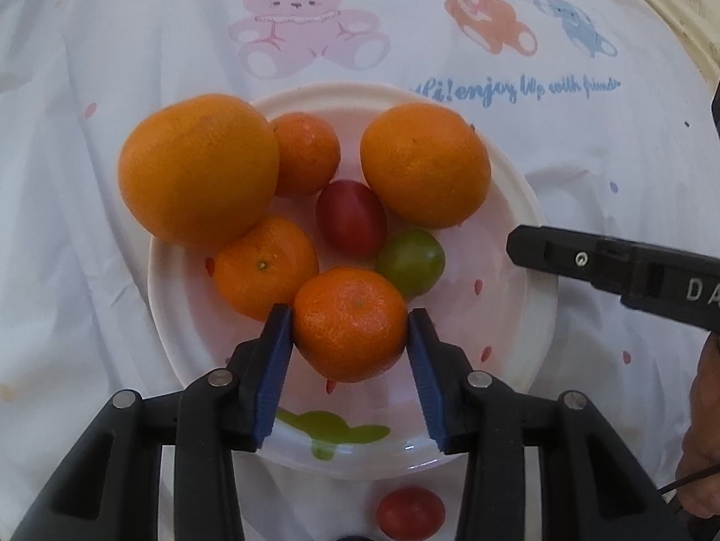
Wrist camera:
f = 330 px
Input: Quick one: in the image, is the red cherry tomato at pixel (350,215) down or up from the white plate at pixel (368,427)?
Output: up
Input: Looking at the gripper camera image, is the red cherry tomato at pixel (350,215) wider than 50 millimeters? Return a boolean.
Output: false
